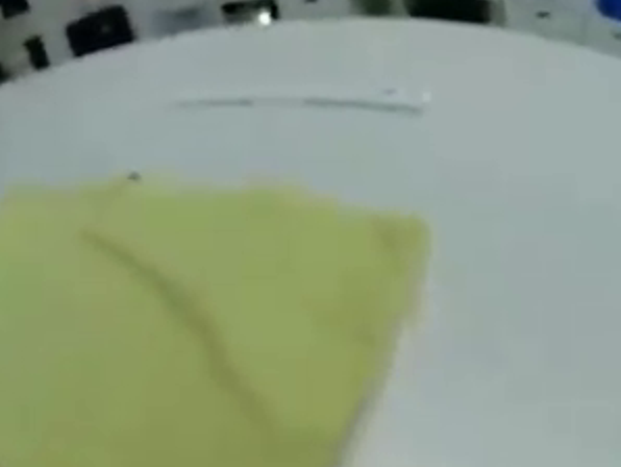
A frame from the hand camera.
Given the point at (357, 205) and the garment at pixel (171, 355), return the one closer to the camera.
The garment at pixel (171, 355)
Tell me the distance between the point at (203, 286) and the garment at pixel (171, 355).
0.042 meters
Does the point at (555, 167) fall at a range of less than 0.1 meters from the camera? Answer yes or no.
No
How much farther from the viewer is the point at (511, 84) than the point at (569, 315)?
0.288 meters
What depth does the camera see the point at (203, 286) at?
0.208 meters
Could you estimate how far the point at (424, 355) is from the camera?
0.167 meters
